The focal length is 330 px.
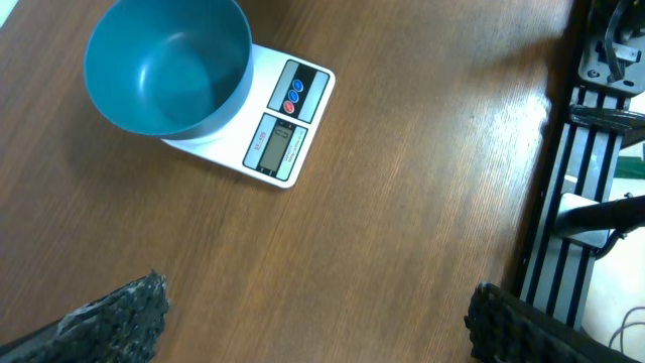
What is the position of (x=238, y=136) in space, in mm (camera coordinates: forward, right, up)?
(375, -97, 52)

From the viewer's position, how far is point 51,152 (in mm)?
415

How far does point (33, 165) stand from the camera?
413 millimetres

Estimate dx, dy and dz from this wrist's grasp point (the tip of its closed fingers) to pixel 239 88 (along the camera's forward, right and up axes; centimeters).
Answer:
(21.1, -7.8, 12.2)

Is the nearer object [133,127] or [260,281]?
[133,127]

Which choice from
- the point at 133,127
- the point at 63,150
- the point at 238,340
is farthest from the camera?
the point at 63,150

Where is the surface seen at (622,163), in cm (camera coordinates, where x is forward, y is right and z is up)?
(35.9, 33.1, 2.0)

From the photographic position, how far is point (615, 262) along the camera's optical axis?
336 mm

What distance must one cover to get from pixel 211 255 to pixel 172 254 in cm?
4.6

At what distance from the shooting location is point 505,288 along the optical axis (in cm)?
34.5

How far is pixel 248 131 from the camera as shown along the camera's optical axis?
377 mm

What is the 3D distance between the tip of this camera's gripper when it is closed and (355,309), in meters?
0.28

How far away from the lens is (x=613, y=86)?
35.5 centimetres

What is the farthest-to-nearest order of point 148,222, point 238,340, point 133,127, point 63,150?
1. point 63,150
2. point 148,222
3. point 238,340
4. point 133,127

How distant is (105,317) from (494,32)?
48.0 cm

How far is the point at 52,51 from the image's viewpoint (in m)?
0.45

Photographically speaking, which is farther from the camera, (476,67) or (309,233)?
(476,67)

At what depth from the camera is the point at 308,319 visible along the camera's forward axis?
0.35m

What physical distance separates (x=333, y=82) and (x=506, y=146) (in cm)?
21.6

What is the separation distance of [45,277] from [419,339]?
1.415ft

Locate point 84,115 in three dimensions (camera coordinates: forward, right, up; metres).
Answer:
(0.423, -0.312, 0.087)

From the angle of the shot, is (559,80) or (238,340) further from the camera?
(559,80)

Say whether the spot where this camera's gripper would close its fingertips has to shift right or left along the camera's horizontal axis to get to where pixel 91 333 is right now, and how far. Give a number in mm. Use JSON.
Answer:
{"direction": "left", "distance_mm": 46}

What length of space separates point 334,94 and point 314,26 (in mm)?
101

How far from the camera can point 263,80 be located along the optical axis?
1.276 feet

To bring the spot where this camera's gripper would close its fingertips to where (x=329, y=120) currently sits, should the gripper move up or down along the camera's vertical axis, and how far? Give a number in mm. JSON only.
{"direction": "up", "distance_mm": 108}

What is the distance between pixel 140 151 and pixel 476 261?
416 millimetres
